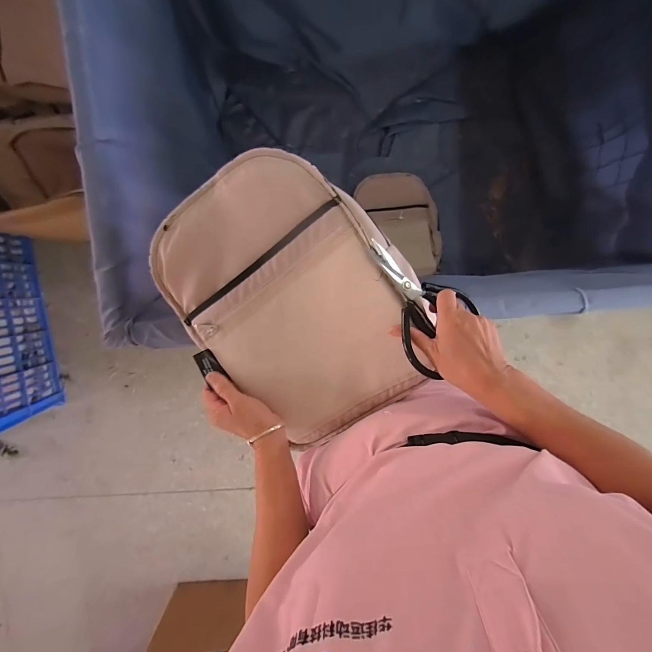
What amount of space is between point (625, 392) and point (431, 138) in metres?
1.22

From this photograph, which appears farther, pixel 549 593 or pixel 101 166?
pixel 101 166

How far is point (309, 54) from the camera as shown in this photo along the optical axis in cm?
101.0

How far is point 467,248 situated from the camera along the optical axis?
114.9 cm

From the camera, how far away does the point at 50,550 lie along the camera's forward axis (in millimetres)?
1302

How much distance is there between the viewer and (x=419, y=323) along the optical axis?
39.9cm

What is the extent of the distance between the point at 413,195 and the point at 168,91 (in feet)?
2.45

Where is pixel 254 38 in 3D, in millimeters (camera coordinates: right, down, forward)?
(-210, -846, 959)

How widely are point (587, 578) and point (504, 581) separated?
39 mm

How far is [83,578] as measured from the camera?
134.0 centimetres

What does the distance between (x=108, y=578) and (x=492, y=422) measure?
68.35 inches

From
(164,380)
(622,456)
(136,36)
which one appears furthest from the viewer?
(164,380)

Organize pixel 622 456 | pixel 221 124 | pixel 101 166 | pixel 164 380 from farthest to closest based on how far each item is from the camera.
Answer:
pixel 164 380 > pixel 221 124 > pixel 101 166 > pixel 622 456

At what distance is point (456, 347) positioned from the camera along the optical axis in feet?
1.19

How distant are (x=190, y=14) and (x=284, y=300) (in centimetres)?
100.3

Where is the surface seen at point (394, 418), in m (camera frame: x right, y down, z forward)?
(0.084, 0.114, 0.403)

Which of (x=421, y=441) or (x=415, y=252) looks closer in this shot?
(x=421, y=441)

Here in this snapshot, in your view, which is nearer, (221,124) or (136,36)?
(136,36)

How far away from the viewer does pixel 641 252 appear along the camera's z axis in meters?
0.85

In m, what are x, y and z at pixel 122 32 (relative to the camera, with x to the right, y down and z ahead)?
(-0.334, -0.480, 0.535)

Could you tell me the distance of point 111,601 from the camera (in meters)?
1.35

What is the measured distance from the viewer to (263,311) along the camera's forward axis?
1.460 feet

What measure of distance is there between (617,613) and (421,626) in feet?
0.30
